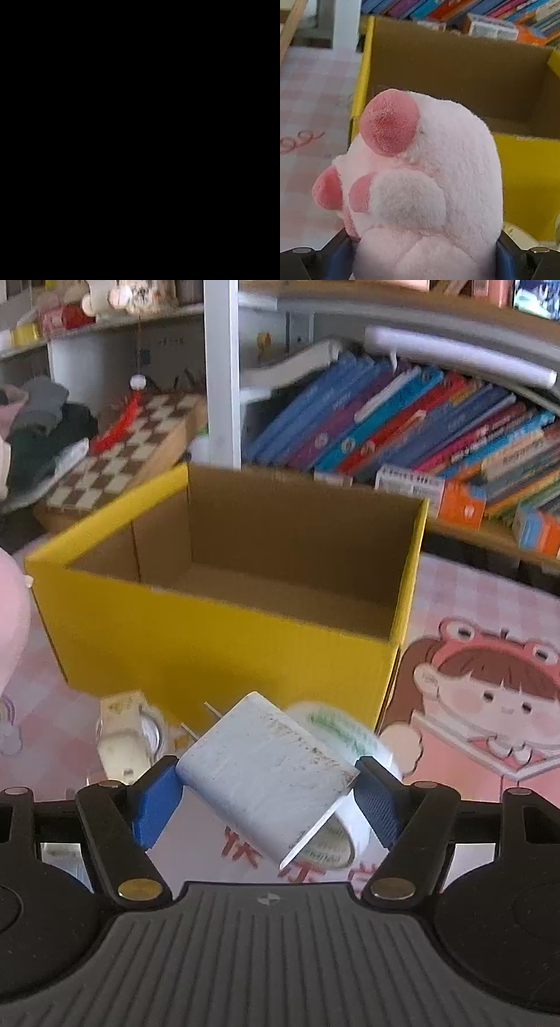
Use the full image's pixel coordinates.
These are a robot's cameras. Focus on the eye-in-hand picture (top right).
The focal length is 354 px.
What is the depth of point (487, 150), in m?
0.124
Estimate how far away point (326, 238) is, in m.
0.278
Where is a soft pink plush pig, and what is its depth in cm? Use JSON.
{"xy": [423, 201], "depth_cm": 11.0}
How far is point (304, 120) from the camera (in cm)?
39.6
